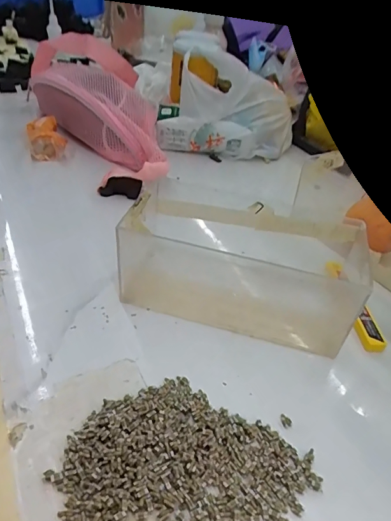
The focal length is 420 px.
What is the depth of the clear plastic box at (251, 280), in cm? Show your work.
Endpoints: (116, 238), (370, 294)
Actual size ≈ 20.9 cm
Size in pixels = sqrt((370 - 116)^2 + (294 - 238)^2) = 260 px
Depth = focal length * actual size / size in pixels = 420 * 20.9 / 260 = 33.8 cm
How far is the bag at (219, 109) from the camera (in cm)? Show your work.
Endpoints: (157, 115), (291, 115)
Actual size ≈ 18.1 cm
Size in pixels = 291 - 157 = 134 px
Depth = focal length * actual size / size in pixels = 420 * 18.1 / 134 = 56.7 cm
